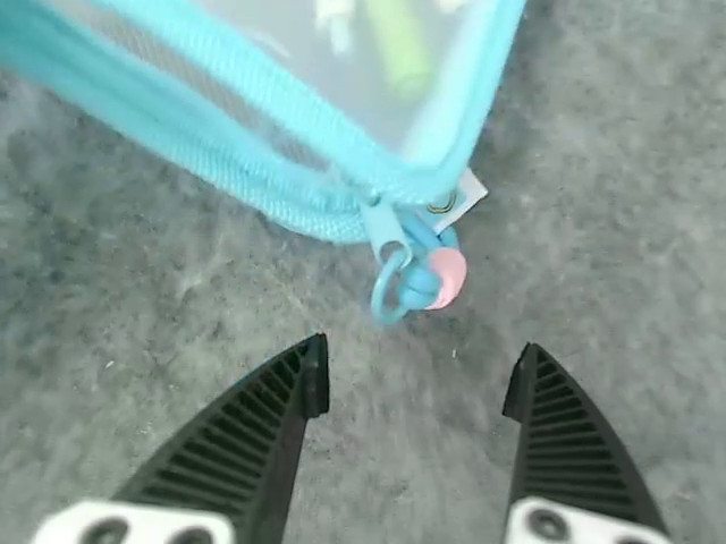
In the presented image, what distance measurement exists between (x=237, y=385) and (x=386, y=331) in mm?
92

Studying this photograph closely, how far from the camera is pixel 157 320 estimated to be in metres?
0.189

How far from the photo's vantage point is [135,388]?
0.613 ft

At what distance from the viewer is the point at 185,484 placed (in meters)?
0.083

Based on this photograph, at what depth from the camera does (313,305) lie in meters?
0.193

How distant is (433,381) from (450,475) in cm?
3.6

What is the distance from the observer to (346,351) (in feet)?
0.635

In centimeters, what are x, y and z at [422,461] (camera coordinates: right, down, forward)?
(1.8, 7.2, 19.4)

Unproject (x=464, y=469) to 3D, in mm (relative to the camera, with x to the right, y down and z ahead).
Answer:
(34, 75, 195)

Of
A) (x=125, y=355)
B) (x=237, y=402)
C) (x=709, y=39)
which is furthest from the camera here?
(x=709, y=39)

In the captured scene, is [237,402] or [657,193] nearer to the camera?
[237,402]

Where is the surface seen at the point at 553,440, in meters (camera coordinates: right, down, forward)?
(0.033, 0.031, 0.096)

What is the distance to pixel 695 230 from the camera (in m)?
0.208

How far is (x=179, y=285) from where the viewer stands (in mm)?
190

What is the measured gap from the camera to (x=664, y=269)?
0.675 ft

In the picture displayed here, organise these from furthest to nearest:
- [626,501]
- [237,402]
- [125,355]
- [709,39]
[709,39]
[125,355]
[237,402]
[626,501]

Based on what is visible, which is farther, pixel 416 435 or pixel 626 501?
pixel 416 435

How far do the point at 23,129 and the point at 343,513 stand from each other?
185mm

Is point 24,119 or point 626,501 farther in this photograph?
point 24,119

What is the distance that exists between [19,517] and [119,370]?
6.3 centimetres

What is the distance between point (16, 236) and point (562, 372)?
190 millimetres

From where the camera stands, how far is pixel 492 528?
0.638 ft

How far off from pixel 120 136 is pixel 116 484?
127 millimetres
